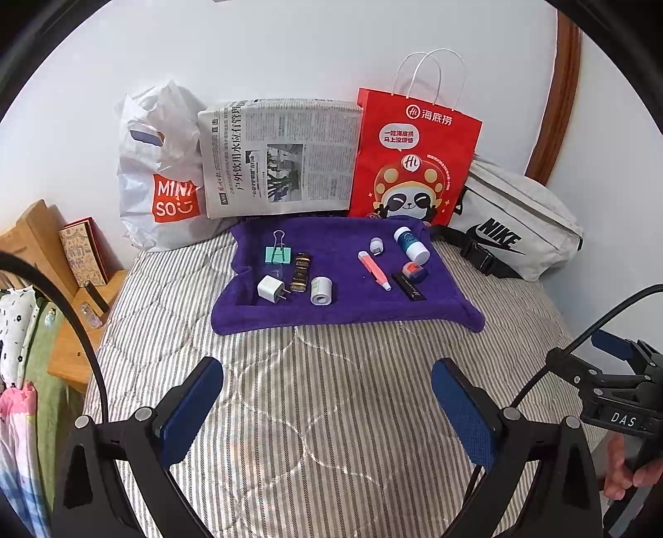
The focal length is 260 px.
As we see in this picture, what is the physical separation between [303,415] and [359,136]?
0.42 m

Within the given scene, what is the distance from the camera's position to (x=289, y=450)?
9.00 inches

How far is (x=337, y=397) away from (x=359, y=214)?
1.127ft

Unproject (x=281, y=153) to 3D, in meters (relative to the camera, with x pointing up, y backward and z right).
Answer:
(0.225, -0.380, -0.076)

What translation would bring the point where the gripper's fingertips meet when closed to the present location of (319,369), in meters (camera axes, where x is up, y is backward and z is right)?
(-0.066, -0.172, -0.009)

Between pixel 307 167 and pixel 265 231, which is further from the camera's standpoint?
pixel 265 231

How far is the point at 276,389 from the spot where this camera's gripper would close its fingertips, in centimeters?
18.2

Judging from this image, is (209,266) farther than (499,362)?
Yes

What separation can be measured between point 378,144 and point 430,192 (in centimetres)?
14.6

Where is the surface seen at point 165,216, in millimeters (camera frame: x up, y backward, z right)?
(119, -351, -269)

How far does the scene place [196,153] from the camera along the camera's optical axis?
1.005 ft

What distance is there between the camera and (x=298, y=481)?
206 mm

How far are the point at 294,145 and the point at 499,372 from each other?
48.7 cm

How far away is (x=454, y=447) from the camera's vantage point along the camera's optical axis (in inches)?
9.17

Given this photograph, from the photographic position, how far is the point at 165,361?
0.28m

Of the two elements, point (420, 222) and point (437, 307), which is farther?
point (420, 222)

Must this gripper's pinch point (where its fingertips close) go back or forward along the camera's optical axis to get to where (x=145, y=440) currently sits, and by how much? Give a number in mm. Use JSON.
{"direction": "back", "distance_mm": 80}

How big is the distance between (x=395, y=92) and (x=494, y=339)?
493 mm

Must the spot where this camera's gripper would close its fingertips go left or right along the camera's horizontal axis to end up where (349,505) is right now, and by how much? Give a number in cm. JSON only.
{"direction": "right", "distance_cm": 2.4}

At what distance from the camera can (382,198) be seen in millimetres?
454

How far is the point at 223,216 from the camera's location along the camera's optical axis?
0.35 metres

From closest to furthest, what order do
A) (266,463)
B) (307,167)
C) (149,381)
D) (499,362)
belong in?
(266,463)
(149,381)
(499,362)
(307,167)

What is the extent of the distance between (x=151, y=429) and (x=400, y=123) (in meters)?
0.47

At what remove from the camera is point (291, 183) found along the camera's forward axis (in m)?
0.41

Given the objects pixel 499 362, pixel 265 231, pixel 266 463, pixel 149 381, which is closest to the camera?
pixel 266 463

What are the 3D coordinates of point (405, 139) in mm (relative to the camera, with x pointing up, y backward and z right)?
(258, -374, 137)

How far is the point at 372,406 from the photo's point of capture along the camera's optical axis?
0.27 metres
